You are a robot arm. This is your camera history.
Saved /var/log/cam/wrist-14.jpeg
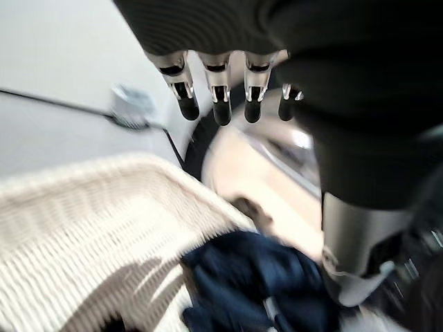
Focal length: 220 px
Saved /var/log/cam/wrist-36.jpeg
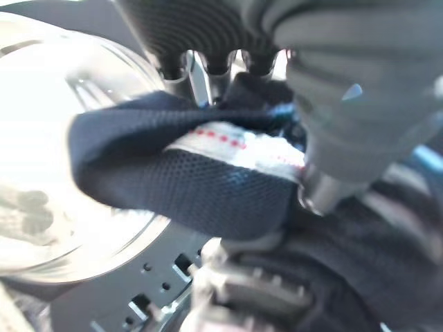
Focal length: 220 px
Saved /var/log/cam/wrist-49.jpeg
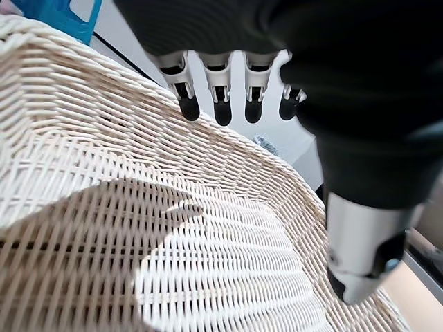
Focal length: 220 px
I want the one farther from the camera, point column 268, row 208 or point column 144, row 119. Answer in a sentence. That's point column 268, row 208.
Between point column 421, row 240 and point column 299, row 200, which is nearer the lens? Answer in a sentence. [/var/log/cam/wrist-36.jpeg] Pretty sure it's point column 299, row 200.
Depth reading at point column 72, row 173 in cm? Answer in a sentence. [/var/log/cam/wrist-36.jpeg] That's 6.2 cm.
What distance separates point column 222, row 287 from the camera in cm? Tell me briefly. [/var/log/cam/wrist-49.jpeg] About 16.5 cm.
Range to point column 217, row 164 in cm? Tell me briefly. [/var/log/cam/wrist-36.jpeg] 6.3 cm, roughly.
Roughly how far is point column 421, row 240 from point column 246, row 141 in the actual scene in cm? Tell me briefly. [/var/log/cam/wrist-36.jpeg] Approximately 9.7 cm.
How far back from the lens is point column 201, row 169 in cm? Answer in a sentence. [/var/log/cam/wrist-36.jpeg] The depth is 6.2 cm.
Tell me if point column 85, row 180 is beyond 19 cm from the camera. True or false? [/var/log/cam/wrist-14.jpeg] True.
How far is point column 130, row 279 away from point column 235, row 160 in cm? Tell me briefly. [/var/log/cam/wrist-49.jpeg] Somewhere around 16.0 cm.
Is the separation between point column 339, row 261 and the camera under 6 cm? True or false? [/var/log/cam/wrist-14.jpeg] False.
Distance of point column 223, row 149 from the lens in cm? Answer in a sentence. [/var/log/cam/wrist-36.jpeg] I'd say 6.3 cm.
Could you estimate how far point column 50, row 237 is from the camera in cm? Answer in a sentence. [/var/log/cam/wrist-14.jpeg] I'd estimate 21.3 cm.
